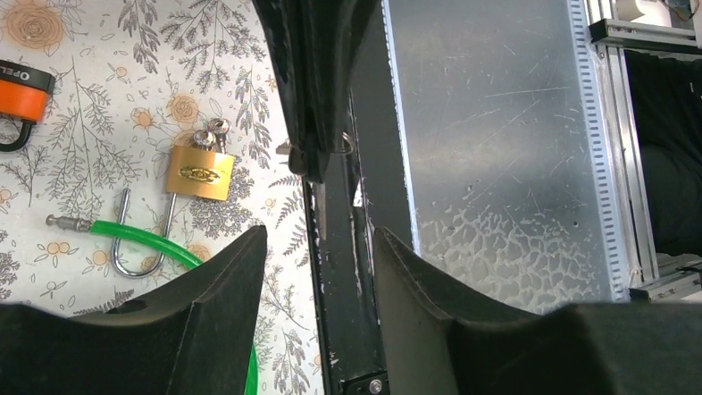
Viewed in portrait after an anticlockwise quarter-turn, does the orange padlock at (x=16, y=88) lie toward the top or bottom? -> bottom
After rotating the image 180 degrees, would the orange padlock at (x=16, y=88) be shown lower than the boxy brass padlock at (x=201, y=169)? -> yes
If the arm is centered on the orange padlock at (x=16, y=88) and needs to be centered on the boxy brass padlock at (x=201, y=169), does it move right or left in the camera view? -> right
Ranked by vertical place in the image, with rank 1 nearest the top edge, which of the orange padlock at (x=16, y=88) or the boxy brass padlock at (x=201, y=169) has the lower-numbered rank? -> the orange padlock
